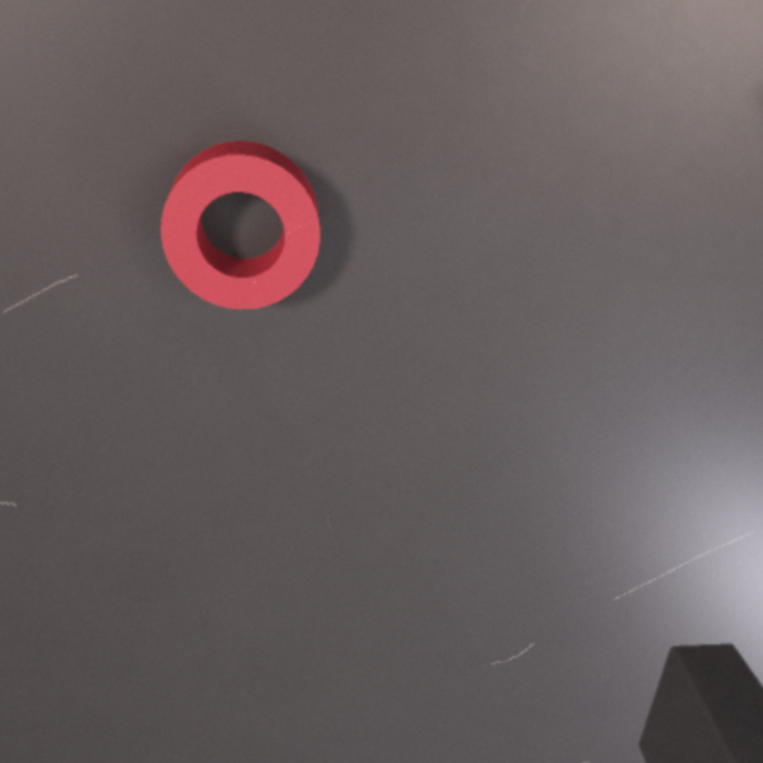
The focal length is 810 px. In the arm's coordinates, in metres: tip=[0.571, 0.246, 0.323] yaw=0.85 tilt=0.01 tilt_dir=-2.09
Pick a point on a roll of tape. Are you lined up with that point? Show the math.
Roll of tape: pixel (219, 267)
Where the gripper would land: (294, 154)
Error right in the image ≈ -0.029 m
Error up in the image ≈ -0.036 m
Image right, in the arm's axes = (cos(yaw), sin(yaw)) = (cos(0.85), sin(0.85)) = (0.660, 0.751)
Image up, in the arm's axes = (-sin(yaw), cos(yaw)) = (-0.751, 0.660)
Move = error right × image right + error up × image up = -0.029 × (0.660, 0.751) + (-0.036) × (-0.751, 0.660) = (0.008, -0.046) m
New position = tip + move = (0.571, 0.246) + (0.008, -0.046) = (0.579, 0.200) m
Distance to move = √(0.008² + (-0.046)²) = 0.047 m
Lined up (within 0.02 m)? 0.047 ≥ 0.02, so no
